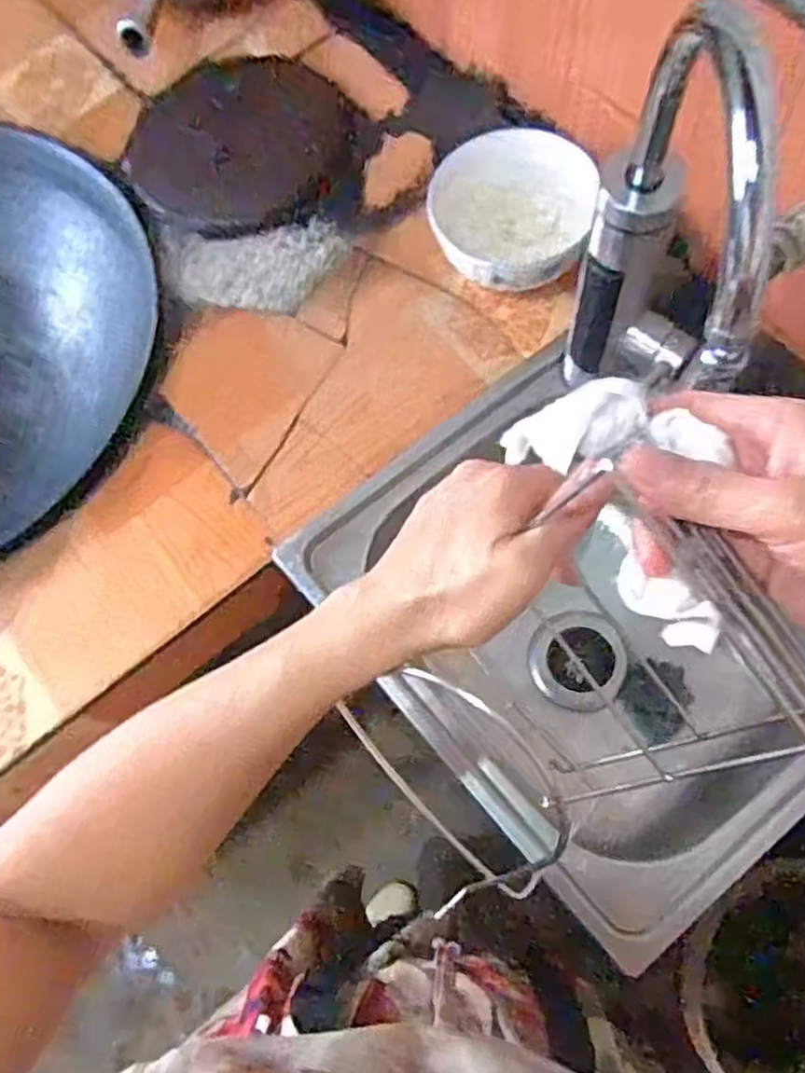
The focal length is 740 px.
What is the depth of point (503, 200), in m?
0.668
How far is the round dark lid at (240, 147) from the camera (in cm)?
77.8
